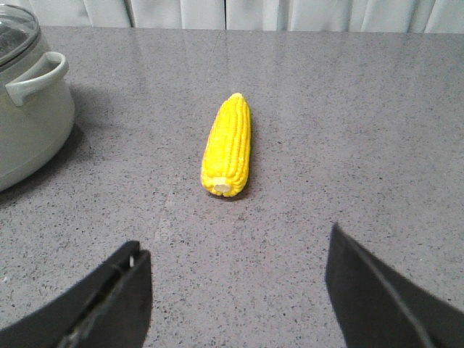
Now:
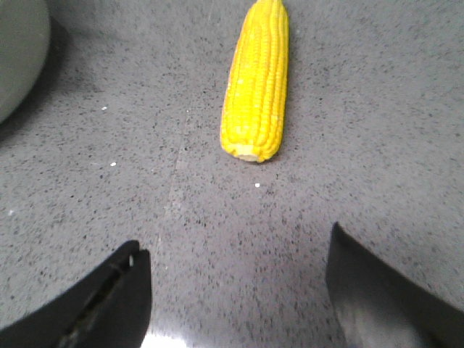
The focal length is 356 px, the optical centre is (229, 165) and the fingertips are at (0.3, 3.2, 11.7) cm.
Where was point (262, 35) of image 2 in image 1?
[230, 114]
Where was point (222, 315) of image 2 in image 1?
[202, 308]
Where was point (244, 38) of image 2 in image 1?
[218, 117]
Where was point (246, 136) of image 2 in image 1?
[220, 169]
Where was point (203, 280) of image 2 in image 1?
[185, 283]
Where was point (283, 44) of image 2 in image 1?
[246, 120]
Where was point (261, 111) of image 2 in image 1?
[231, 154]
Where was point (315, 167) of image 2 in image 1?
[275, 201]
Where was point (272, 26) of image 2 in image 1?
[238, 110]
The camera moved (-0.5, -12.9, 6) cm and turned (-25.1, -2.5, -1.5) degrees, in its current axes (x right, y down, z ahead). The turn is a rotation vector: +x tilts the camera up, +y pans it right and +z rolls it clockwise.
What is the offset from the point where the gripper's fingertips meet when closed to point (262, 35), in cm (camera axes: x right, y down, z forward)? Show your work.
In image 1: (230, 114)
Lens distortion: small
With the camera's turn undone = (230, 114) rotated by (25.1, 2.5, 1.5) degrees = (251, -68)
Shift in y = -68 - 35 = -103 px
Pixels from centre = -68 - 165 = -233 px
Depth = (focal length × move down - pixels from centre × move ahead) / shift = (356 × (-12.9) - (-233) × 6) / (-103) = (-4592.4 - (-1398)) / (-103) = -3194.4 / (-103) = 31.0 cm
Right of the camera = (x - centre x) × depth / focal length = (262 - 229) × 31.0 / 356 = 2.9 cm
Down from the camera = (y - centre y) × depth / focal length = (35 - 165) × 31.0 / 356 = -11.3 cm
Offset = (right, down, depth) - fingertips = (2.9, -11.3, 31.0) - (0.3, 3.2, 11.7) = (2.6, -14.5, 19.3) cm
Between the fingers? no
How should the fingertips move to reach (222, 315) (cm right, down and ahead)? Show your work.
In image 1: (202, 308)
Lens distortion: small
With the camera's turn undone = (202, 308) rotated by (25.1, 2.5, 1.5) degrees = (218, 144)
Shift in y = 144 - 315 = -171 px
Pixels from centre = 144 - 165 = -21 px
Depth = (focal length × move down - pixels from centre × move ahead) / shift = (356 × (-12.9) - (-21) × 6) / (-171) = (-4592.4 - (-126)) / (-171) = -4466.4 / (-171) = 26.1 cm
Right of the camera = (x - centre x) × depth / focal length = (222 - 229) × 26.1 / 356 = -0.5 cm
Down from the camera = (y - centre y) × depth / focal length = (315 - 165) × 26.1 / 356 = 11.0 cm
Offset = (right, down, depth) - fingertips = (-0.5, 11.0, 26.1) - (0.3, 3.2, 11.7) = (-0.8, 7.8, 14.4) cm
Between the fingers? no
